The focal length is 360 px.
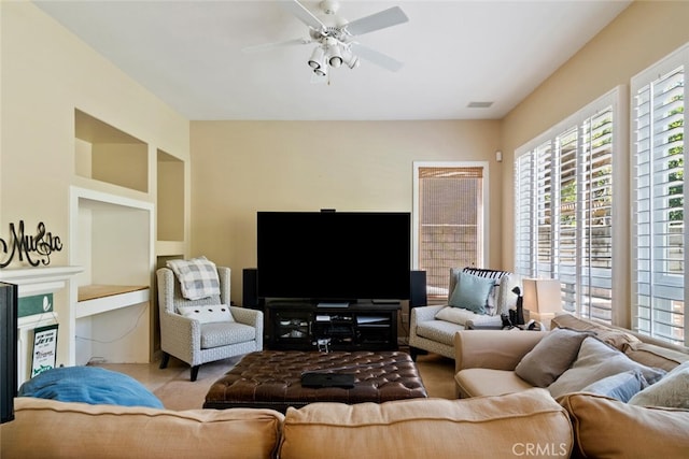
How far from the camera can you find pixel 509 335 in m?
2.32

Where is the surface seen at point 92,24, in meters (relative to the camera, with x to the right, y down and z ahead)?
(-1.75, -1.42, 2.51)

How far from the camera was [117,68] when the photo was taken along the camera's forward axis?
3137 millimetres

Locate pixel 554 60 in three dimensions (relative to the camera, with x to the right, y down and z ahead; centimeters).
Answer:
(172, -138, 297)

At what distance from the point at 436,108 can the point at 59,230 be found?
3.65 meters

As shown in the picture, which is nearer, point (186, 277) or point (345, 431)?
point (345, 431)

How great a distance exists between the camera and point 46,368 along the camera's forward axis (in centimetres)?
231

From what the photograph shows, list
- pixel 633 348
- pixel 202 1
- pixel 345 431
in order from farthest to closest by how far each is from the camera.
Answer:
pixel 202 1
pixel 633 348
pixel 345 431

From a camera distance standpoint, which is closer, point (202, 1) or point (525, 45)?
point (202, 1)

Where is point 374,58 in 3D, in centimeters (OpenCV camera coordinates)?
(21, -119, 253)

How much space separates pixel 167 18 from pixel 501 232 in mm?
3978

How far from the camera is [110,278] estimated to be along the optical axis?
3.68m

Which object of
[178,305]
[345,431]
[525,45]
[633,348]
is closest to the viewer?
[345,431]

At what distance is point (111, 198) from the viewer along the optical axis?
310 centimetres

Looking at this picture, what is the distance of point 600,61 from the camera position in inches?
101

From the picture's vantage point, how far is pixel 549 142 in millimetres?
3283

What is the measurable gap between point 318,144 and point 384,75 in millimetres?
1485

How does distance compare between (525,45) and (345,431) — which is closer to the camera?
(345,431)

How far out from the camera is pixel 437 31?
2541mm

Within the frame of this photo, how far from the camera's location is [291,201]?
14.8ft

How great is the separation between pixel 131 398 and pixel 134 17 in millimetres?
2442

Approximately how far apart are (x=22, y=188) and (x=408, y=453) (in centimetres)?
272

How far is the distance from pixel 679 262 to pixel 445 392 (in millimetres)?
1847
